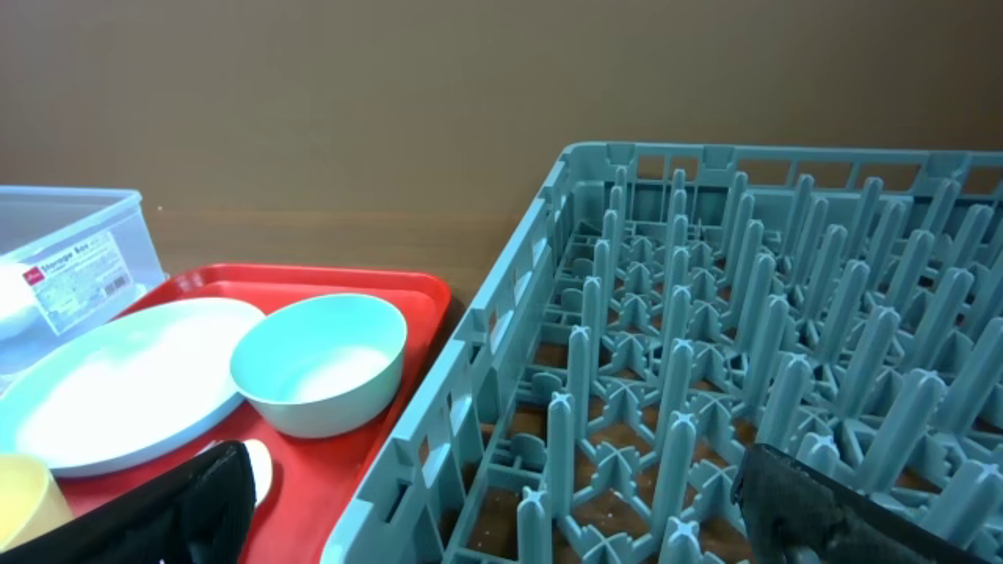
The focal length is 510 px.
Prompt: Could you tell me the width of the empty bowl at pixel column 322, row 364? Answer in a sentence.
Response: The estimated width of the empty bowl at pixel column 322, row 364 is 11.4 cm.

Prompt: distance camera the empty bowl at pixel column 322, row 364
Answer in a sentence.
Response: The camera sees the empty bowl at pixel column 322, row 364 at a depth of 39.3 cm.

